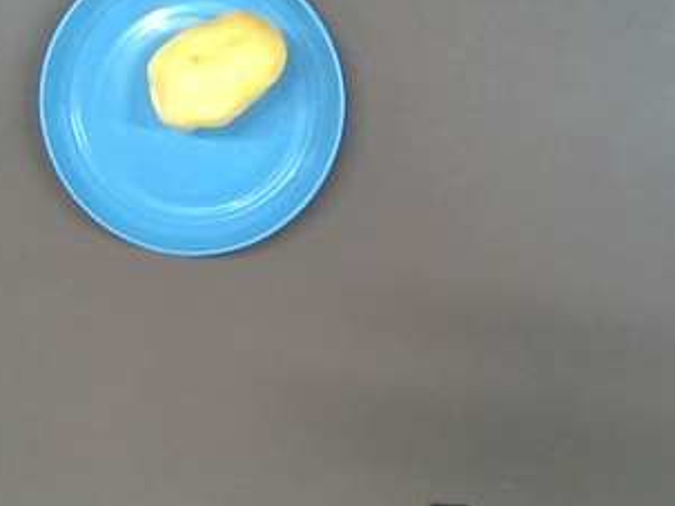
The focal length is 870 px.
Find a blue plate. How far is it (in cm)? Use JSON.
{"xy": [206, 190], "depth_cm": 58.6}
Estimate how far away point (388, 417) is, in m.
0.622
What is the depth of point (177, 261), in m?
0.602
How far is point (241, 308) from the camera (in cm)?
60.8
